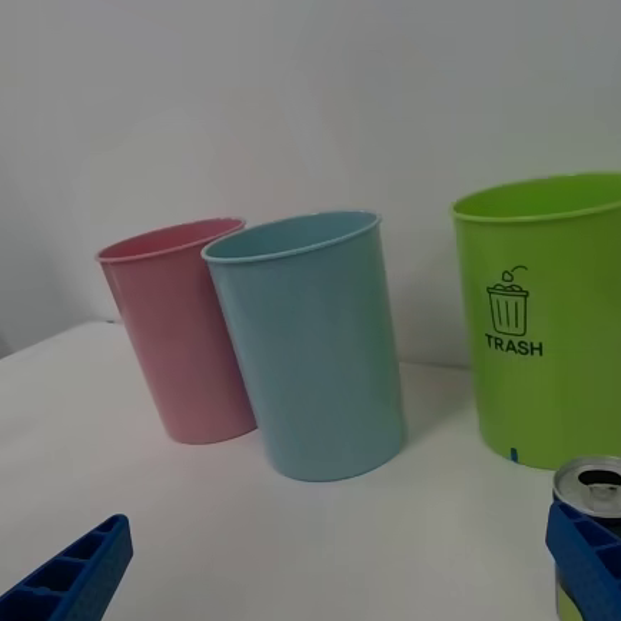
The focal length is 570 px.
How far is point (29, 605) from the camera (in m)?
0.108
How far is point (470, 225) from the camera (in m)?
0.431
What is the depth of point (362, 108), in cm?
61.0
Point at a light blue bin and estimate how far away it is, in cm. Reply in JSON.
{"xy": [309, 325], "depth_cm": 46.2}
